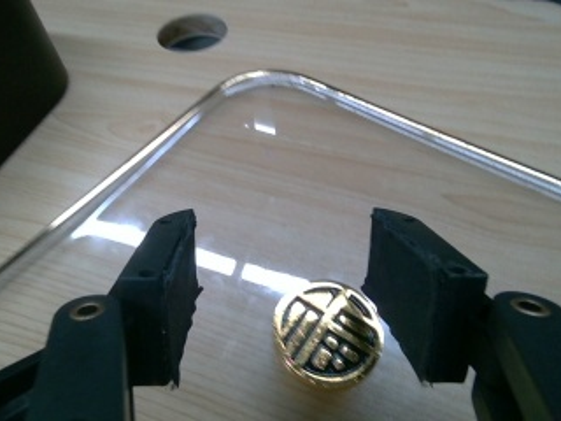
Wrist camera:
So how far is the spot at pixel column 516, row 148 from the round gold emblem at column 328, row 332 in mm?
144mm.
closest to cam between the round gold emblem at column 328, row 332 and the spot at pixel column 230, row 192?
The round gold emblem at column 328, row 332.
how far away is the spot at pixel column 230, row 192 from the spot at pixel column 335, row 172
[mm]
53mm.
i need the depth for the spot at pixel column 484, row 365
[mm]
70mm.
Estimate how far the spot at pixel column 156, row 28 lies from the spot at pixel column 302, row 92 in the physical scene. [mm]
128mm.
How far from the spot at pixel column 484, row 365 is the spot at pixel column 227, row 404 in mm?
91mm.
